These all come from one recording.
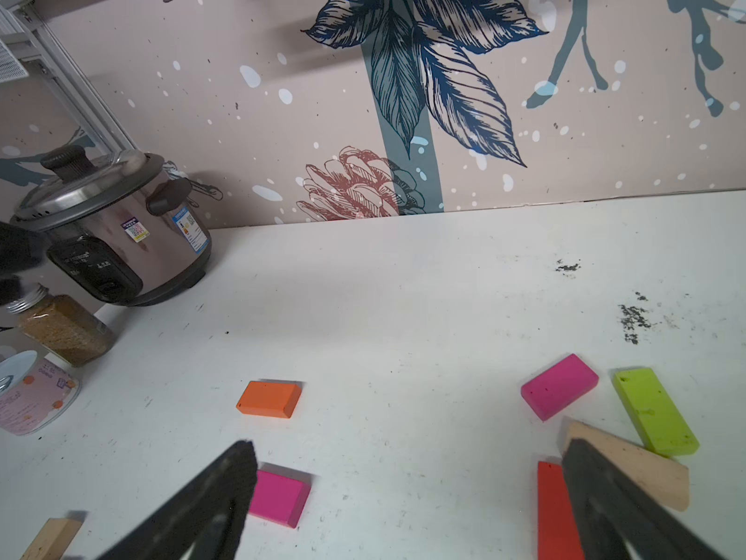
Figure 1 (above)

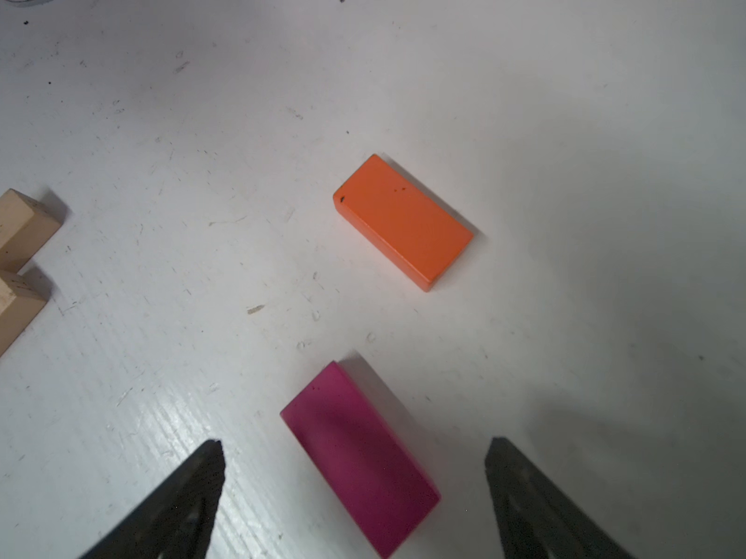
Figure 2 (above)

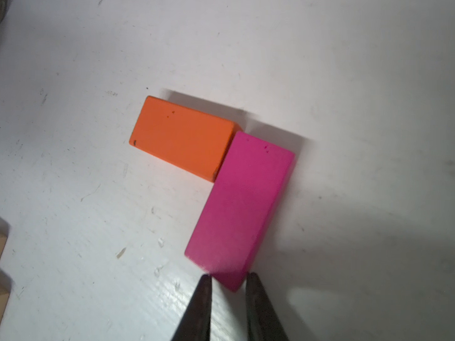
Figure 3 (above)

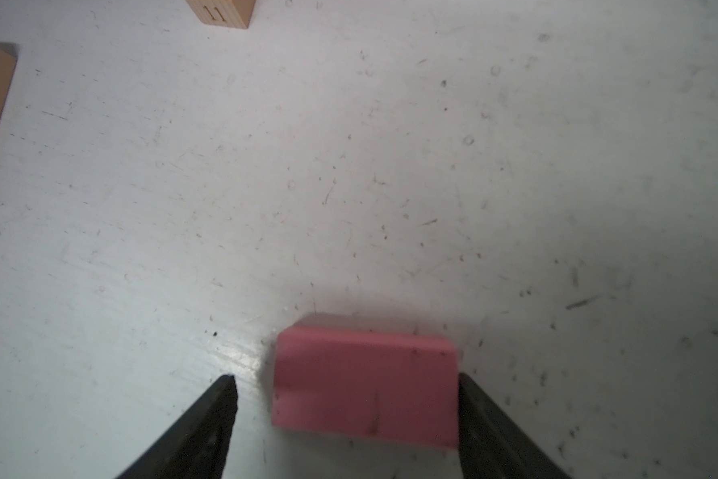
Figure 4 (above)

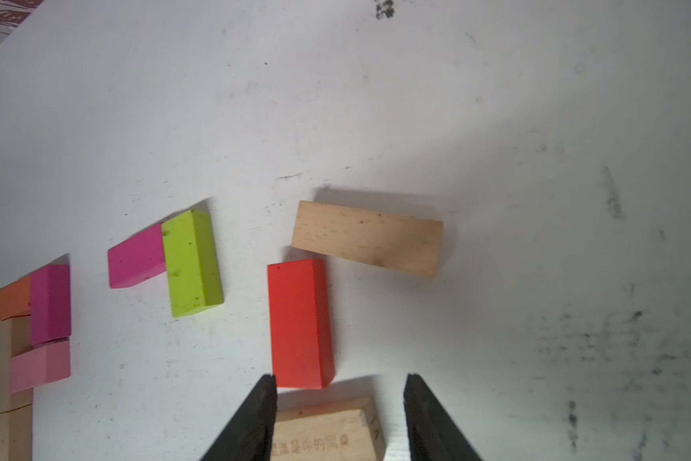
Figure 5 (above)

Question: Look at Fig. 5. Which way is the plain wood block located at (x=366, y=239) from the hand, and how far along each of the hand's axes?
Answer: 1.2 cm to the right, 2.8 cm up and 5.3 cm forward

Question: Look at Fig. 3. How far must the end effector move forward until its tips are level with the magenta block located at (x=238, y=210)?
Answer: 1.1 cm

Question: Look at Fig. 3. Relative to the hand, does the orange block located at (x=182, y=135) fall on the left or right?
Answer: Left

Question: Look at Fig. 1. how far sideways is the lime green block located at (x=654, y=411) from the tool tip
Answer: 18.8 cm to the right

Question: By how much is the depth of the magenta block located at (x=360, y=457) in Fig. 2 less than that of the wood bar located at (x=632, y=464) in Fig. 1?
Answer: 10.3 cm

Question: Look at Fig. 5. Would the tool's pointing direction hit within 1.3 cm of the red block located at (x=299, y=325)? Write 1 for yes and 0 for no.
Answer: 0

